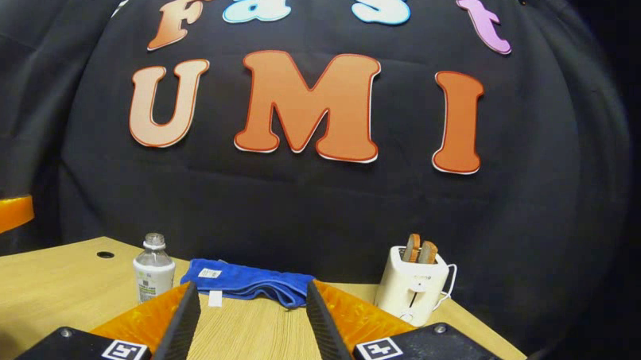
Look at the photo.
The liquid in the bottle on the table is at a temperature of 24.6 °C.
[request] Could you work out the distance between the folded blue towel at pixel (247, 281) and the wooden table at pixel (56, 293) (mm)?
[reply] Approximately 450 millimeters.
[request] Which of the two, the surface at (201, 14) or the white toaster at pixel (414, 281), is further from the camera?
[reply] The surface at (201, 14).
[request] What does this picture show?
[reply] A gripper reaches toward a table holding a bottle, a folded cloth and a toaster, with cut-out letters on a fabric backdrop behind.
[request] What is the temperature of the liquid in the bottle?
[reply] The liquid in the bottle is at 24.6 °C.
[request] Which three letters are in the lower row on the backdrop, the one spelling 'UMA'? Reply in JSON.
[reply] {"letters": ["U", "M", "I"], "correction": "The lower row spells UMI, not UMA."}
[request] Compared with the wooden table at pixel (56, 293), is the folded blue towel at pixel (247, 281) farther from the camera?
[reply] Yes.
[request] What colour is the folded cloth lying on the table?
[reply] The folded cloth is blue.
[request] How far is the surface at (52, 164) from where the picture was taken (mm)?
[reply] Approximately 547 millimeters.
